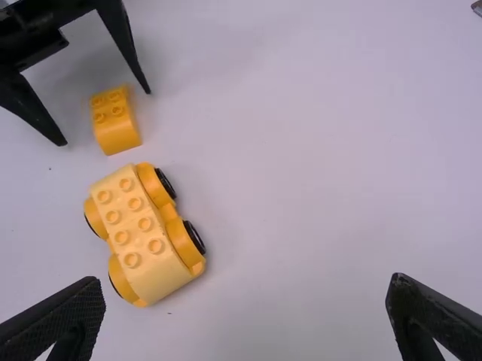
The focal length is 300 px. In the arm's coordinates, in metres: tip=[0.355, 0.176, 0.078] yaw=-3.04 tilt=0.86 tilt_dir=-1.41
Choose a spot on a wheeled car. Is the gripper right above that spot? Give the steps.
Wheeled car: pixel (139, 234)
Going straight down, the gripper lands at: (256, 301)
Gap right in the image ~ -0.069 m
Gap up in the image ~ 0.038 m
Image right, in the arm's axes = (cos(yaw), sin(yaw)) = (cos(-3.04), sin(-3.04)) = (-0.995, -0.101)
Image up, in the arm's axes = (-sin(yaw), cos(yaw)) = (0.101, -0.995)
Move = gap right * image right + gap up * image up = -0.069 * (-0.995, -0.101) + 0.038 * (0.101, -0.995) = (0.072, -0.031) m
New position = tip + move = (0.355, 0.176) + (0.072, -0.031) = (0.427, 0.145) m
Length of the move = sqrt(0.072**2 + (-0.031)**2) = 0.078 m
Lined up (within 0.02 m)? 0.078 >= 0.02, so no
